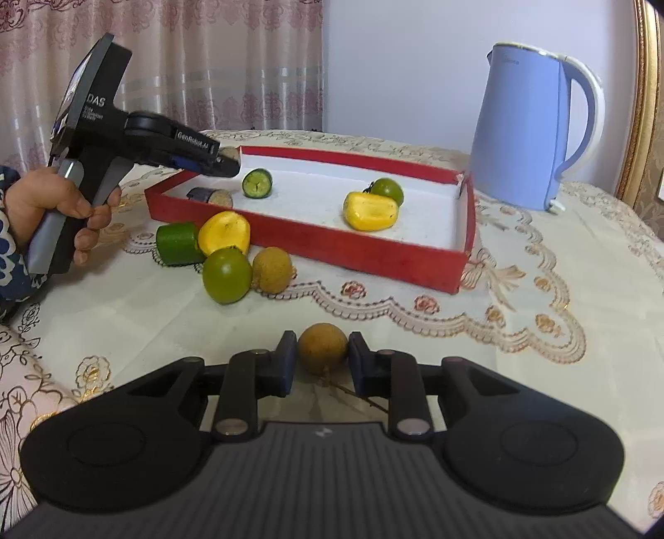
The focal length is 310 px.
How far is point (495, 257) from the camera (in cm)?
25.5
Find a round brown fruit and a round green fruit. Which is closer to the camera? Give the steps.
Round brown fruit: pixel (323, 346), depth ~ 13.4 cm
Round green fruit: pixel (387, 188), depth ~ 30.0 cm
Depths: 13.4 < 30.0
Closer: round brown fruit
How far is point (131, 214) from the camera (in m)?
0.318
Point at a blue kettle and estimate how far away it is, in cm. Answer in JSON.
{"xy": [535, 124], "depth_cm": 30.8}
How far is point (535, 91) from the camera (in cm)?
28.6
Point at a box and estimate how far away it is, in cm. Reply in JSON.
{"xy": [374, 257], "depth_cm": 21.7}
